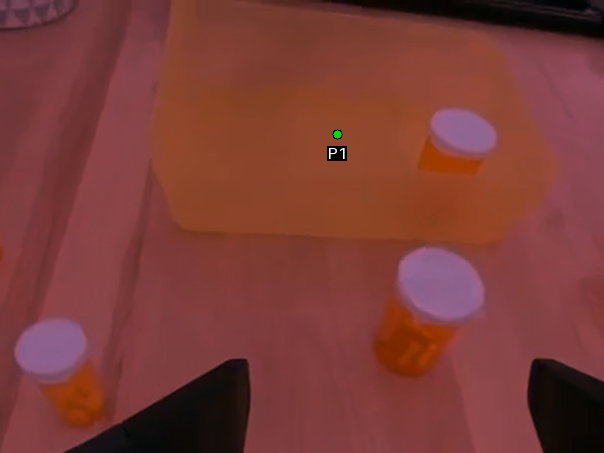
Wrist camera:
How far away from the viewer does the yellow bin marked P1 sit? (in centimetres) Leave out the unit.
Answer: 41.7
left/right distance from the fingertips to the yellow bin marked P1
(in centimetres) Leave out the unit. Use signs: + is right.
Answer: -1.3
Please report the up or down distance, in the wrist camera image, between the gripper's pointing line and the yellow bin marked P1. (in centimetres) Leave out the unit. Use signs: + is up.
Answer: 2.7
